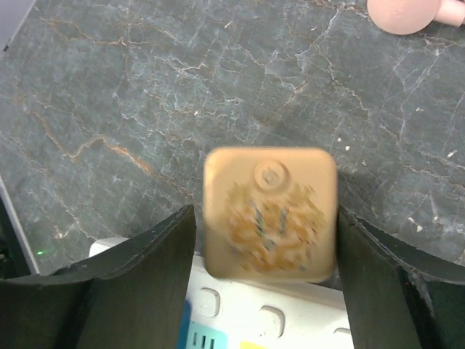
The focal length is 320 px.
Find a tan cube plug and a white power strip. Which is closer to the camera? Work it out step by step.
Tan cube plug: pixel (269, 189), depth ≈ 12.7 cm
White power strip: pixel (288, 315), depth ≈ 16.6 cm
Depths: 12.7 < 16.6
Closer: tan cube plug
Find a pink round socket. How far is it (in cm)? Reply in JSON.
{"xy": [400, 16], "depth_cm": 16.9}
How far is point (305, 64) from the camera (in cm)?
21.0
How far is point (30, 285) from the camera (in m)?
0.046
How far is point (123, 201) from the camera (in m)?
0.271
